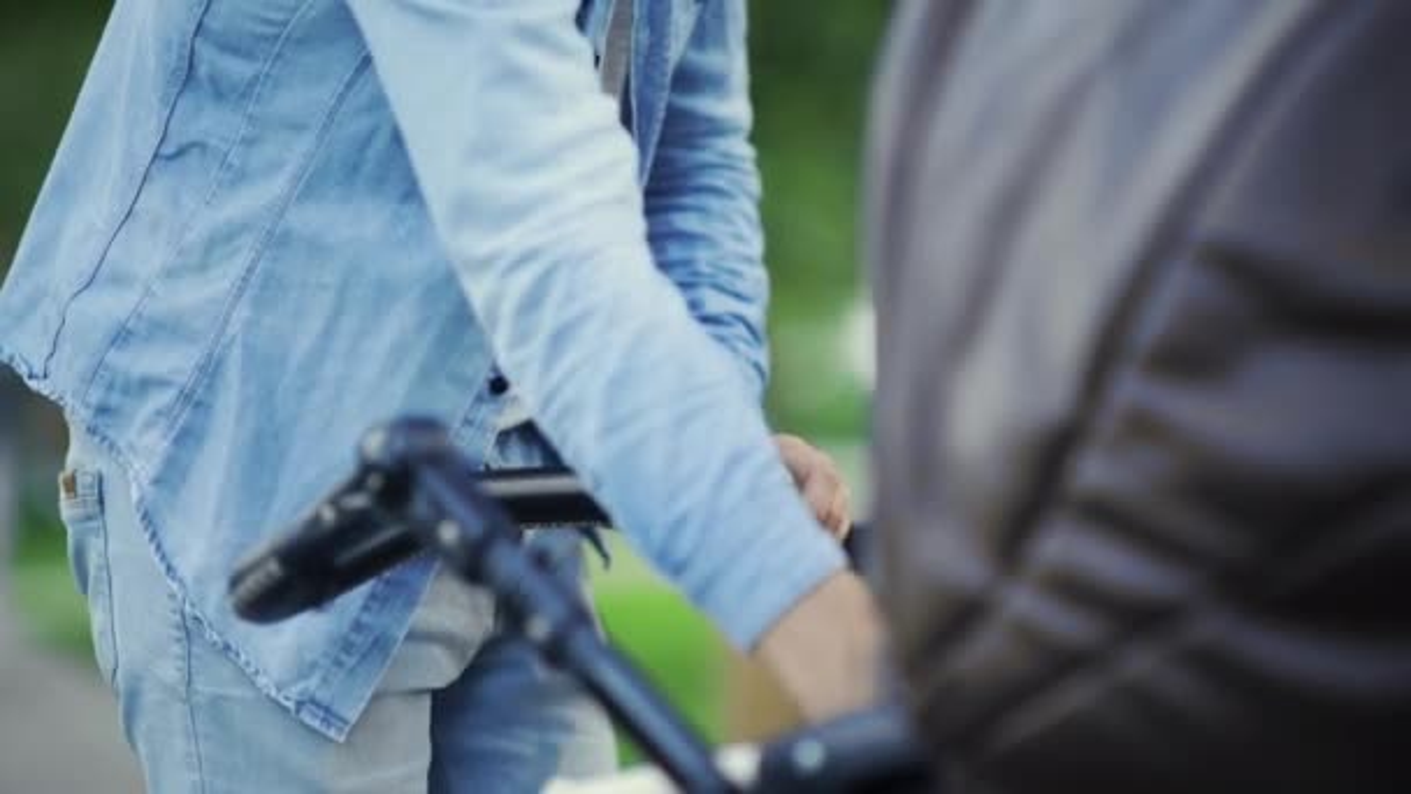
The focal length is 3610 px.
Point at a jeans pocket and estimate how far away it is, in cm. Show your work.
Location: (89, 558)
Opposite edges: (75, 467), (110, 683)
Apparent size = sqrt((110 - 75)^2 + (683 - 467)^2) = 219 px
True size: about 15.0 cm
Depth = focal length * true size / apparent size = 3610 * 15.0 / 219 = 247.3 cm
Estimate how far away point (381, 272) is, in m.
2.336
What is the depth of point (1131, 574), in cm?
163.4
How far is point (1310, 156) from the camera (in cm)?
160.7
